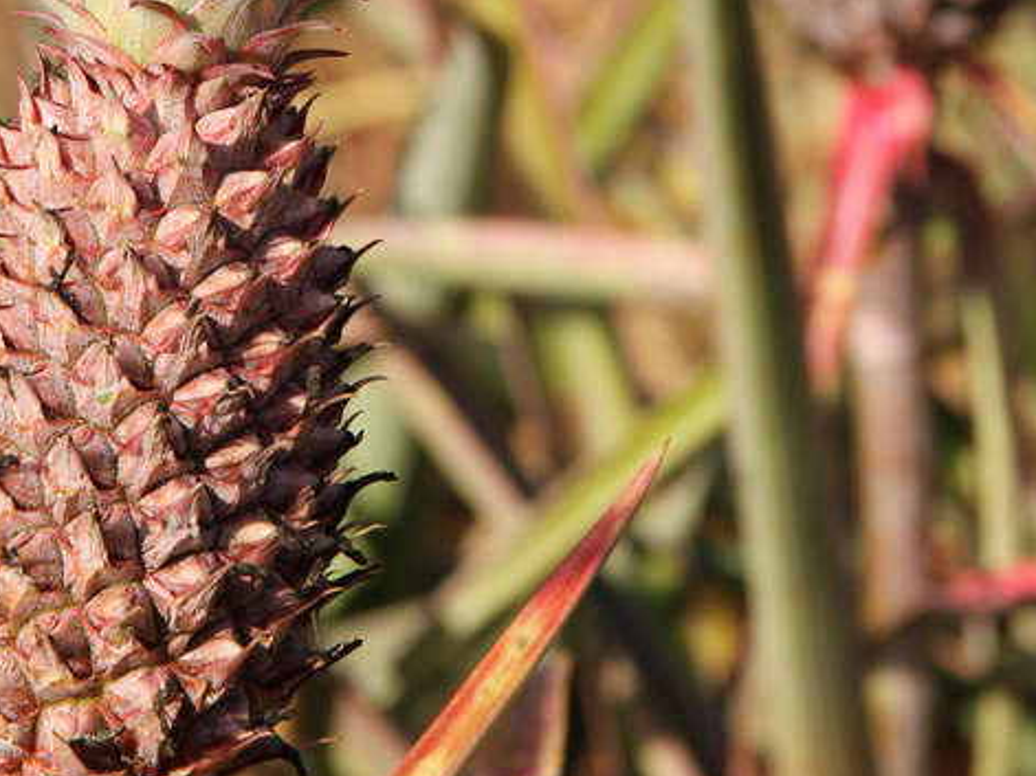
distance from camera to the red-tinged leaf seen at x=863, y=201? No need to be exact.
Around 690 millimeters.
Which of the ripening pineapple seen at x=137, y=361 and the pineapple stem seen at x=896, y=519 is at the greater distance from the camera?
The pineapple stem.
Estimate the distance that separates the green leaf seen at x=784, y=513 and the ripening pineapple seen at x=137, y=361. No need to be exact.
Around 196 millimeters.
